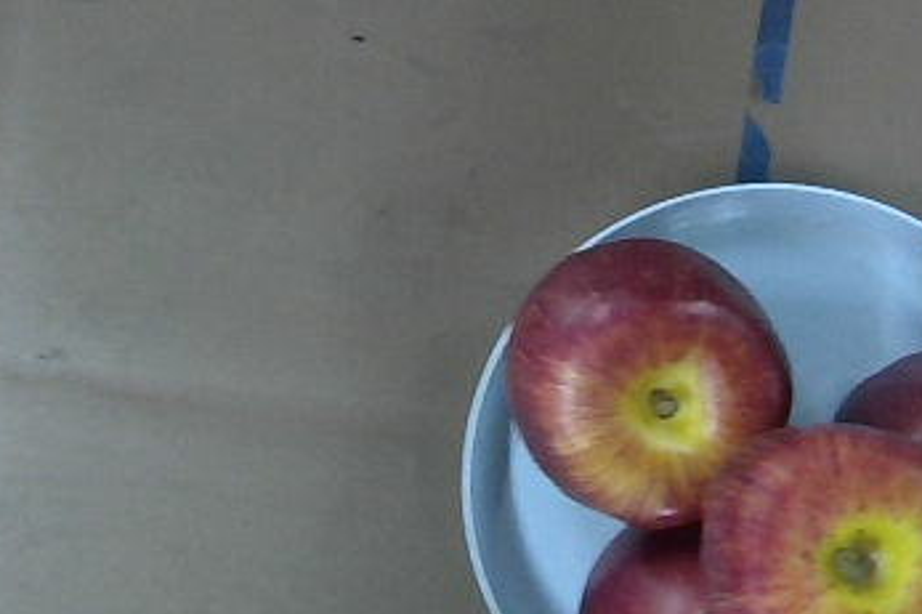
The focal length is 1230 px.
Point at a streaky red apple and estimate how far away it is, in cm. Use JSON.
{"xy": [646, 362], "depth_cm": 31.0}
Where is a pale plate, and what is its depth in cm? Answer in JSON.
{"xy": [859, 288], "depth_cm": 37.5}
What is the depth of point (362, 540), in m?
0.39
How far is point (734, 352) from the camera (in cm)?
31.1
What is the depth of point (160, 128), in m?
0.38
